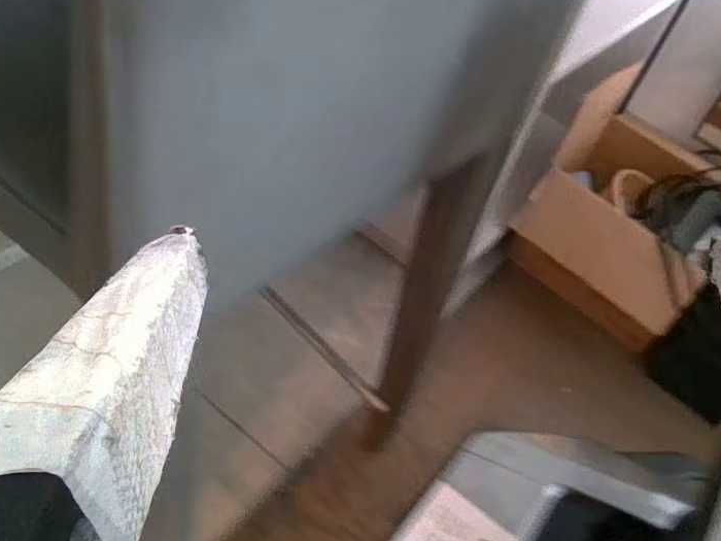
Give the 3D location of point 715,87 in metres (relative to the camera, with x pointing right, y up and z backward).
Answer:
(0.627, 0.324, -1.139)

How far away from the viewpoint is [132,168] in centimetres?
23.8

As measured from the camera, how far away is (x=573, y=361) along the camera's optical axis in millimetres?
1144

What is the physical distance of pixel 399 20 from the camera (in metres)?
0.301

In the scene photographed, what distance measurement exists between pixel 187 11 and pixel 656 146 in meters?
1.154

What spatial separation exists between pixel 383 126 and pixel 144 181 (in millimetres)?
150

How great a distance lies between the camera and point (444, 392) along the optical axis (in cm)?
102.3

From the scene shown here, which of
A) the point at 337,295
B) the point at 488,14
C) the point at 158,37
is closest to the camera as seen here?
the point at 158,37

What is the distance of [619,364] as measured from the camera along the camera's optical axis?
115.8cm

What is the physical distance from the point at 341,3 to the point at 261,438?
0.723m

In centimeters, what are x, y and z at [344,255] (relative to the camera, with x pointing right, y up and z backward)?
(-2.5, 2.7, -117.9)

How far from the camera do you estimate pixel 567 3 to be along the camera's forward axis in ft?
1.443

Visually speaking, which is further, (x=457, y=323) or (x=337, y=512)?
(x=457, y=323)

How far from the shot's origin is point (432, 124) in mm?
401

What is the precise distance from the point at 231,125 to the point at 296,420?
721 millimetres

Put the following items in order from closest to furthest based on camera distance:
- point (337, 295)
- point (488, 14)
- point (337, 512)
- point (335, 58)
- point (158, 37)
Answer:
point (158, 37)
point (335, 58)
point (488, 14)
point (337, 512)
point (337, 295)

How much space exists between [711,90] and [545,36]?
868 mm

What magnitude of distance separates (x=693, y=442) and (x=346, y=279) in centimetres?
64.4

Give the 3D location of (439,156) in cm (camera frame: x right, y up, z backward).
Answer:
(5.4, 7.6, -44.6)

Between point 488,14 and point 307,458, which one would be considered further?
point 307,458

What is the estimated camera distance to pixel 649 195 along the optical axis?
1195 millimetres

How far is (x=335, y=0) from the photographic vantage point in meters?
0.258

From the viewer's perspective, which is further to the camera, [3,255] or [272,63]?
[3,255]
